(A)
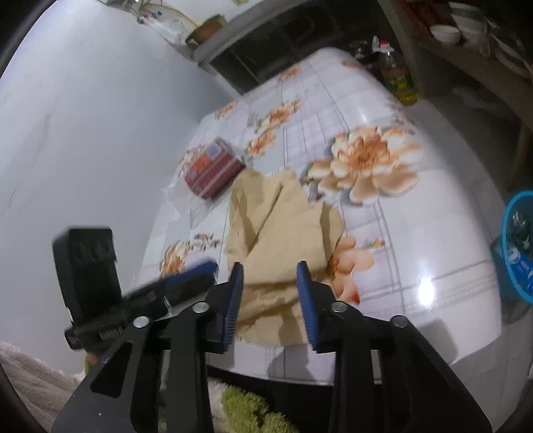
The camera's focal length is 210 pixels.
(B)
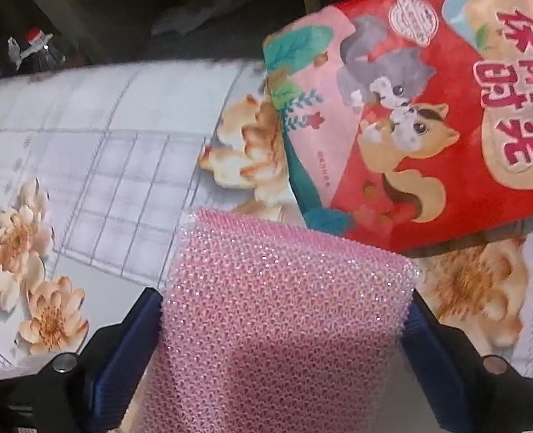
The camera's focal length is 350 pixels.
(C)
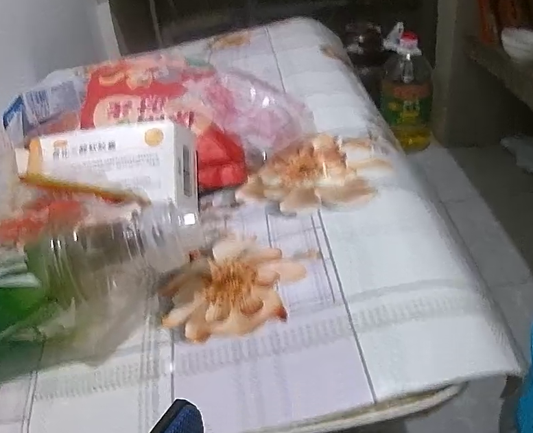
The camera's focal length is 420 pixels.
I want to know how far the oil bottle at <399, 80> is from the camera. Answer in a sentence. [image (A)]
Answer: The picture puts the oil bottle at <399, 80> at a depth of 0.645 metres.
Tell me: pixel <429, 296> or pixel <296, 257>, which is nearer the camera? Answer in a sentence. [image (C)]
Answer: When pixel <429, 296> and pixel <296, 257> are compared by distance to the camera, the closer is pixel <429, 296>.
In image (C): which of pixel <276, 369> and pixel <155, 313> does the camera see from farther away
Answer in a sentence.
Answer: Comparing pixel <276, 369> with pixel <155, 313>, the object at greater depth is pixel <155, 313>.
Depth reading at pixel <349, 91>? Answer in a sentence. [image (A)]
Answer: In camera coordinates, pixel <349, 91> has a depth of 0.273 metres.
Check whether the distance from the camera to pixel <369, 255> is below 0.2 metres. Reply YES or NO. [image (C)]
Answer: NO
